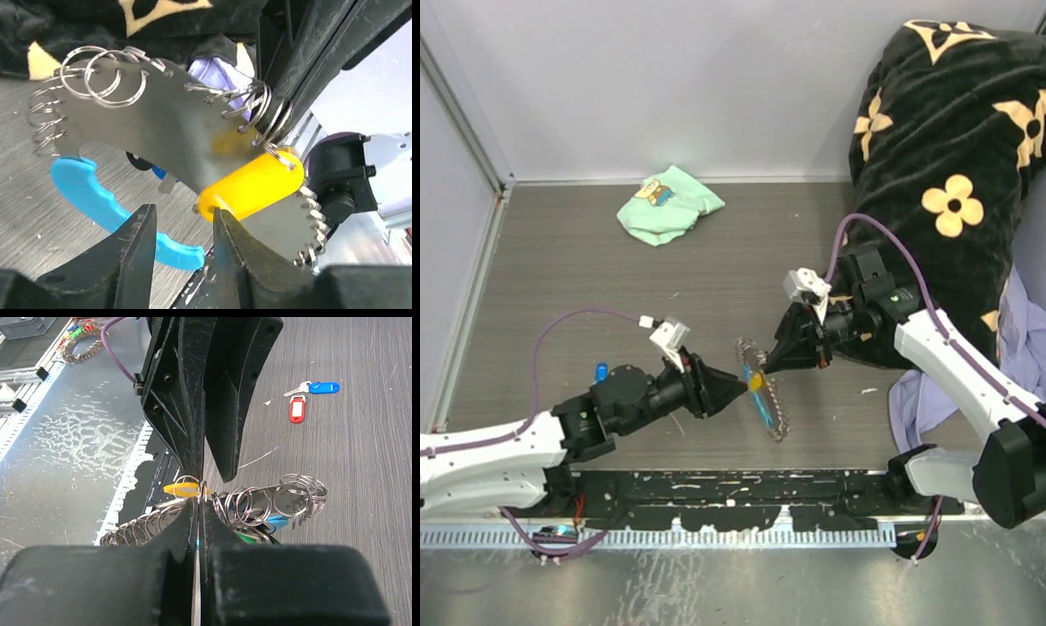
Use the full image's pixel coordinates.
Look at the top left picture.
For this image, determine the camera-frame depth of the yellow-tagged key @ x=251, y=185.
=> 147 mm
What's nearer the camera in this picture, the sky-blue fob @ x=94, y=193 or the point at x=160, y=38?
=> the sky-blue fob @ x=94, y=193
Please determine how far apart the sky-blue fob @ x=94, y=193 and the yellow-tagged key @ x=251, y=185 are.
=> 87 mm
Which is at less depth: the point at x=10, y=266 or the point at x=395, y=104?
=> the point at x=10, y=266
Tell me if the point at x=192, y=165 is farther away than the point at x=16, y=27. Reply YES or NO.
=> NO
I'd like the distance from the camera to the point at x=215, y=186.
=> 152 mm
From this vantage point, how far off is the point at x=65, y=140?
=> 169 mm
